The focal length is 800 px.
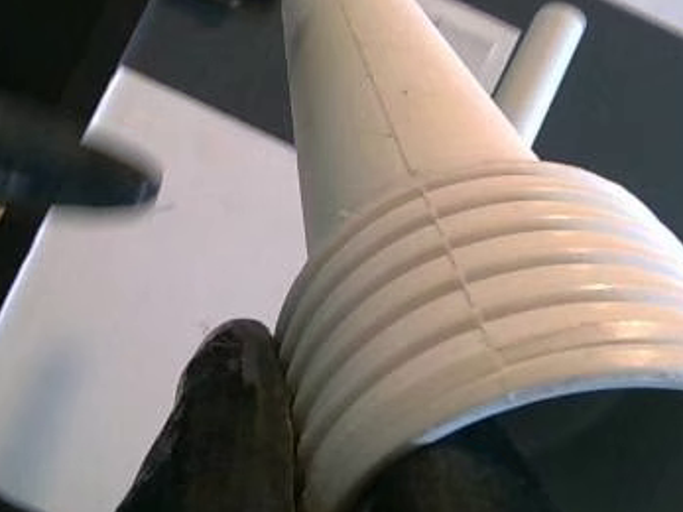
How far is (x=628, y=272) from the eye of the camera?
0.227 feet

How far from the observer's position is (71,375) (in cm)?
62.2

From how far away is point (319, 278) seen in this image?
0.256 ft

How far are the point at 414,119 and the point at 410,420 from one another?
0.05 meters

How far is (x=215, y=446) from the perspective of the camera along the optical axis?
0.06 meters

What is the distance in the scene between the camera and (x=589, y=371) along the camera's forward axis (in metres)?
0.06

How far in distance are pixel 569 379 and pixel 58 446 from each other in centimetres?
61.5

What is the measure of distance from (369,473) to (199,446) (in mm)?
14

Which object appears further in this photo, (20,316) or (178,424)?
(20,316)

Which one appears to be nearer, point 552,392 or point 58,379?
point 552,392

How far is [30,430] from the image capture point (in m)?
0.61

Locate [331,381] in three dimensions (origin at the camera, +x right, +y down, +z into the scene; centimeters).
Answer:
(-0.1, 1.1, 7.1)

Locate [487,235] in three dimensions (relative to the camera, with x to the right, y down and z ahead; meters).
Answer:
(0.013, -0.002, 0.072)

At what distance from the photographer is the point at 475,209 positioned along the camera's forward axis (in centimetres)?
7.4

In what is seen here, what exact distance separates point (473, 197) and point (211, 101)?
0.64 meters

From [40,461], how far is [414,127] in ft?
1.92

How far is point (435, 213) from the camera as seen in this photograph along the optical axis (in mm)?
75

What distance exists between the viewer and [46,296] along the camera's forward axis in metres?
0.63

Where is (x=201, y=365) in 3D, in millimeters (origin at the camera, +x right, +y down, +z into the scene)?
(-14, 11, 76)

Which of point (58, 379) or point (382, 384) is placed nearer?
point (382, 384)
